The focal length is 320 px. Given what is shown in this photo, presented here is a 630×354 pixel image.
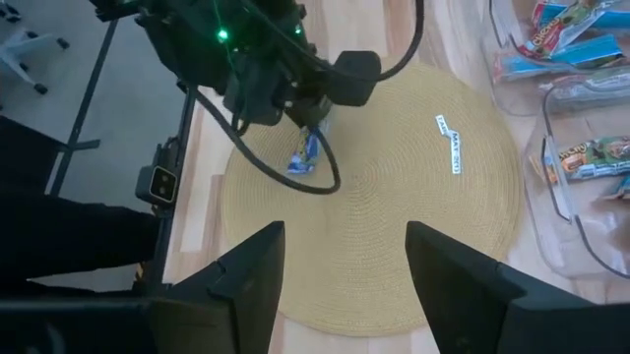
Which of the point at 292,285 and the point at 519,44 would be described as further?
the point at 519,44

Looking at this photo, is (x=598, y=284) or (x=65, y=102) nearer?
(x=598, y=284)

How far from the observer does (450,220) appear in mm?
360

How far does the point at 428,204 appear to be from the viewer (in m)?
0.373

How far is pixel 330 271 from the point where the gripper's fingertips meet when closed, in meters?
0.278

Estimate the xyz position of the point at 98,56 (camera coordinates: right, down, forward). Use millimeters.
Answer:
(-1433, -816, 2090)

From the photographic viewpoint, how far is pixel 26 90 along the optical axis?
2.159m

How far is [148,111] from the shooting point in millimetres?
1771

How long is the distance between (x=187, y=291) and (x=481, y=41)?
500 millimetres

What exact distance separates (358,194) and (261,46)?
0.208 m

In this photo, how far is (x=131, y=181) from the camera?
5.281ft

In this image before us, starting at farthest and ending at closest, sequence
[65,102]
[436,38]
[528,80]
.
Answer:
1. [65,102]
2. [436,38]
3. [528,80]

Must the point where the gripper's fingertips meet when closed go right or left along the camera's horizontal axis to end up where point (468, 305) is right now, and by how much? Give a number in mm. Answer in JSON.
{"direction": "right", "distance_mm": 23}

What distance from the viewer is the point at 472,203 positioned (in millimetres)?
361

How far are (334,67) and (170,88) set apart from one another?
1.759 metres

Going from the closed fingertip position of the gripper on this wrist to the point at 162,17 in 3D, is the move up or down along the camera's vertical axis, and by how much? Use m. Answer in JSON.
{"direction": "up", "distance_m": 0.134}

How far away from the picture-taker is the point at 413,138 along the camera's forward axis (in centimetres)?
40.8

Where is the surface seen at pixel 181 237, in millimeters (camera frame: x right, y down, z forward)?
(-187, 80, 444)

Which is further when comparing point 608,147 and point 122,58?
point 122,58

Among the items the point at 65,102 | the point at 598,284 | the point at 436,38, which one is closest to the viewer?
the point at 598,284

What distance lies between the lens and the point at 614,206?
1.067 ft

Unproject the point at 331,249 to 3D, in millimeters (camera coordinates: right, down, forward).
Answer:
(18, 83, 382)

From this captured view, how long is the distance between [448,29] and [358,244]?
336 millimetres

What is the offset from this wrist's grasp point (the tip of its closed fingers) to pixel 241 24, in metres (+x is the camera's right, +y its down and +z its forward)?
(-0.066, -0.135, 0.129)

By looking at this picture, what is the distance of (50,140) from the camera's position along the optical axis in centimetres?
180.9

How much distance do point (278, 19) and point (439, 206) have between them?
262 mm

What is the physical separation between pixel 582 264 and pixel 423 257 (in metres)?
0.328
